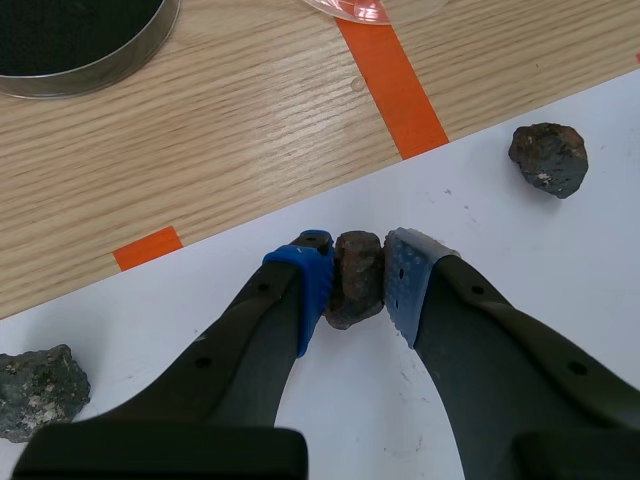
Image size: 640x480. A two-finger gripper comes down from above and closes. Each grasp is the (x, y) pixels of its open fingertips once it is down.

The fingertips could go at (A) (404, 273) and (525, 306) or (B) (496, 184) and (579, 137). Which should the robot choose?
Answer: B

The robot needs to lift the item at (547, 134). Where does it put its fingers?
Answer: [[538, 118], [542, 215]]

